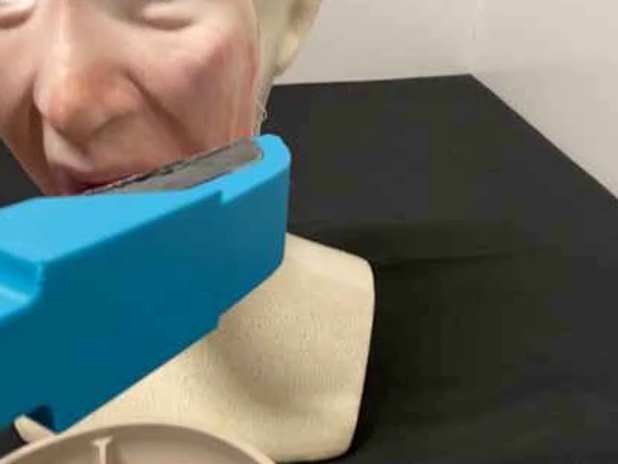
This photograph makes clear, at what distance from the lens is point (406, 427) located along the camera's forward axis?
364 mm

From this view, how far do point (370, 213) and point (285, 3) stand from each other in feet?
1.02

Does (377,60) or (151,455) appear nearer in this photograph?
(151,455)

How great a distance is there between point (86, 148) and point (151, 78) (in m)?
0.03

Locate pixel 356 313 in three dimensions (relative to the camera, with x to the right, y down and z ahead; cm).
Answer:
(2.8, 4.7, 36.8)

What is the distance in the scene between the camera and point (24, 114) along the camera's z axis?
231 mm

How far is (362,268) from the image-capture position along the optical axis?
40.5cm

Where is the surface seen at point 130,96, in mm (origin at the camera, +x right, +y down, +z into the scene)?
(-61, -46, 221)

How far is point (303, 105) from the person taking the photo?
845 millimetres

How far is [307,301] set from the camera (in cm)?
35.8

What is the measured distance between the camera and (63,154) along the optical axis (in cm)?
22.8

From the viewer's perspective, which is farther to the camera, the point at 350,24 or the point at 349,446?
the point at 350,24

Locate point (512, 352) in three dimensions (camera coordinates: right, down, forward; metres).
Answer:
(0.131, 0.078, 0.417)

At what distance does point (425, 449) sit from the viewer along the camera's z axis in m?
0.35

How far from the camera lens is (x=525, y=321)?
44.3 centimetres

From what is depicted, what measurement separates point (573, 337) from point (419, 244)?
0.488 feet

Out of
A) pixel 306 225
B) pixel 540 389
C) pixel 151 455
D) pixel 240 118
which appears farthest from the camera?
pixel 306 225

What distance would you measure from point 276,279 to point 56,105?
0.562 ft

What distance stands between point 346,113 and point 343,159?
0.14m

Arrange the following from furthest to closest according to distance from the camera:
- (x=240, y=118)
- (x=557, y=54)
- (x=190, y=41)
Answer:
(x=557, y=54)
(x=240, y=118)
(x=190, y=41)

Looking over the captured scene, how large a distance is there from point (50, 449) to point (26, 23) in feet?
0.64

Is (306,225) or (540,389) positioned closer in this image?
(540,389)

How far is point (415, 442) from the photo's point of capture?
35.6 cm
